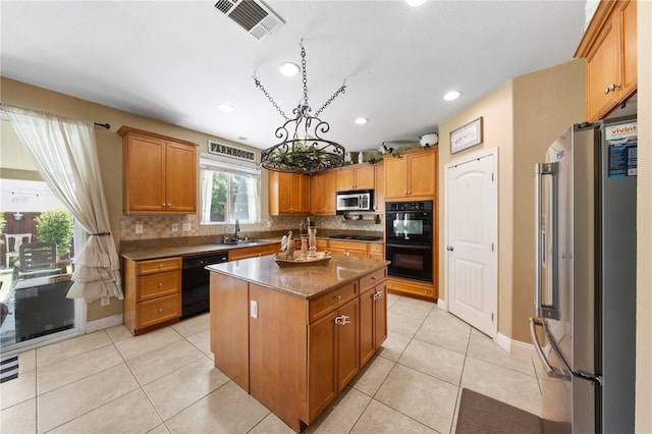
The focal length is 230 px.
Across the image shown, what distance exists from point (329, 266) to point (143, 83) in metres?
2.60

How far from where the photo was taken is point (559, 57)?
6.39ft

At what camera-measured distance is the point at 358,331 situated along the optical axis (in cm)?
187

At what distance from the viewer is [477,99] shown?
267cm

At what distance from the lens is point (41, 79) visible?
7.41 feet

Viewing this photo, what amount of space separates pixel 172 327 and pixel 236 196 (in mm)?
2304

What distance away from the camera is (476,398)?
1.72 metres

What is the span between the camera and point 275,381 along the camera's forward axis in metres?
1.55

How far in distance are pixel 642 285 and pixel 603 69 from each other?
1.31 metres

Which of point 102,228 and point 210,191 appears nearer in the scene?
point 102,228

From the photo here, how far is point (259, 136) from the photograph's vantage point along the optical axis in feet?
12.7

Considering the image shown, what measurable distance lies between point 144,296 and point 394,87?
3.63 m

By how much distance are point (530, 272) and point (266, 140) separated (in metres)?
4.01

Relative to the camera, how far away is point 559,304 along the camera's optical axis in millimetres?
1055

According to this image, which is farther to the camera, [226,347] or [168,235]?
[168,235]

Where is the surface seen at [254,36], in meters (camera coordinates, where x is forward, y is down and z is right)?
(1.71, -1.34, -0.53)

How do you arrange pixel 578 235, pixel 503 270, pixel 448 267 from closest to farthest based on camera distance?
1. pixel 578 235
2. pixel 503 270
3. pixel 448 267

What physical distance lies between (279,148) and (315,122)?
70.5 inches

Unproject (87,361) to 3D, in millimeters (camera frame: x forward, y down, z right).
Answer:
(2156, 1350, -2238)

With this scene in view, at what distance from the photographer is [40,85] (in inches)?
92.6

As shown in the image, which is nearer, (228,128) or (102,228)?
(102,228)

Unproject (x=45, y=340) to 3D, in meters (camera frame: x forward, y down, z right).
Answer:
(2.43, 1.31, -2.97)

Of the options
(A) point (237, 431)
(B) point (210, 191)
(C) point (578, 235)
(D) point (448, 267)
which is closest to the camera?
(C) point (578, 235)
